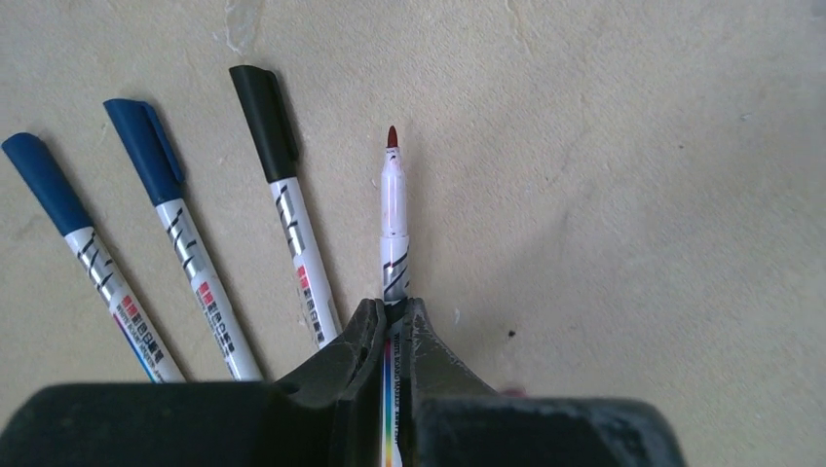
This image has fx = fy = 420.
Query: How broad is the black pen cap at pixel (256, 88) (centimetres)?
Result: 1.4 centimetres wide.
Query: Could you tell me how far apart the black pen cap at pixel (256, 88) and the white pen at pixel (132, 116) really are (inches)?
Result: Approximately 2.0 inches.
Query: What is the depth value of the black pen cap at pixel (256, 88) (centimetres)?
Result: The depth is 14.4 centimetres.
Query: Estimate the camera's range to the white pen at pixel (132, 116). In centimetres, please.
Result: That's 15.3 centimetres.
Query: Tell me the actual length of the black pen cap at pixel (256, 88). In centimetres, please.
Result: Probably 4.0 centimetres.
